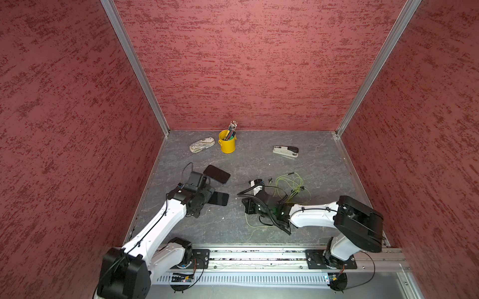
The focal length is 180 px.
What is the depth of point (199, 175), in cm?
66.0
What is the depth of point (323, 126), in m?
1.249
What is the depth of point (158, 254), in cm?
55.3
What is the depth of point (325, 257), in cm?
68.0
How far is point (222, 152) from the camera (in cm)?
112.1
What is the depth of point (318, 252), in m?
0.771
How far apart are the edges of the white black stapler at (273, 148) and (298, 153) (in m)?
0.149
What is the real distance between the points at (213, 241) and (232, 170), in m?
0.381
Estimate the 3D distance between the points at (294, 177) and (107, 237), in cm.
90.3
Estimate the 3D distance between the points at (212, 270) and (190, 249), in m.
0.155
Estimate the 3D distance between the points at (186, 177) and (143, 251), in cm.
60.4
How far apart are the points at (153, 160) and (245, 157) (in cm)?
57.3
